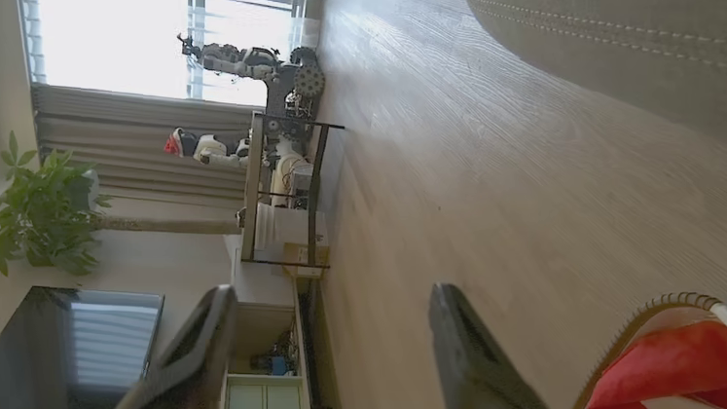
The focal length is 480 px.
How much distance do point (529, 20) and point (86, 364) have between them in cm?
272.7

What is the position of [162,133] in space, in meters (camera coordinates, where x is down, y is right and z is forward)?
(-0.569, -1.633, 3.826)

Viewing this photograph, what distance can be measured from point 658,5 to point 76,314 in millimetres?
3105

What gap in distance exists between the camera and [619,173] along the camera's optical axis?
2.190 ft

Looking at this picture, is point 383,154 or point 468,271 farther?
point 383,154

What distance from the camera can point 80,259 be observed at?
3.186m

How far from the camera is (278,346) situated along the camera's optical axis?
98.77 inches

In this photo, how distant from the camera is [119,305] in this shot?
2.776 metres

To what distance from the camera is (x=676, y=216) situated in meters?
0.575

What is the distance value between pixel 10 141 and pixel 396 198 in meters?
3.737

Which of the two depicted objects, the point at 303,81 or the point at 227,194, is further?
the point at 227,194

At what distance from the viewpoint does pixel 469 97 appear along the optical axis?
1.125 meters

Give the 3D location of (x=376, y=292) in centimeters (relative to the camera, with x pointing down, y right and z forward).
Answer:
(31.7, 4.2, 172.4)

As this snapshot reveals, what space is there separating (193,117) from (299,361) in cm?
241.0

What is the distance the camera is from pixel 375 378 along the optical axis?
1.642 m

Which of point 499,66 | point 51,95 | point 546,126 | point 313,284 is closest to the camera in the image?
point 546,126

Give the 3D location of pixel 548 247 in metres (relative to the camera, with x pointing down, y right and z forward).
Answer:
(0.071, 0.295, 0.800)

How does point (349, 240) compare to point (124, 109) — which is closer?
point (349, 240)

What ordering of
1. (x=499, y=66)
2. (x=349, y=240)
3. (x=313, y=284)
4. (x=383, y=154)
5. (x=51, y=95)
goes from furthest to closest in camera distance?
(x=51, y=95)
(x=313, y=284)
(x=349, y=240)
(x=383, y=154)
(x=499, y=66)

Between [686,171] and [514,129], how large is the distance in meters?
0.390

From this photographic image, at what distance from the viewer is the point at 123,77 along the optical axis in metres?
3.791

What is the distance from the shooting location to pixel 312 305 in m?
2.957

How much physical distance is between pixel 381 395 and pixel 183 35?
2.792 m
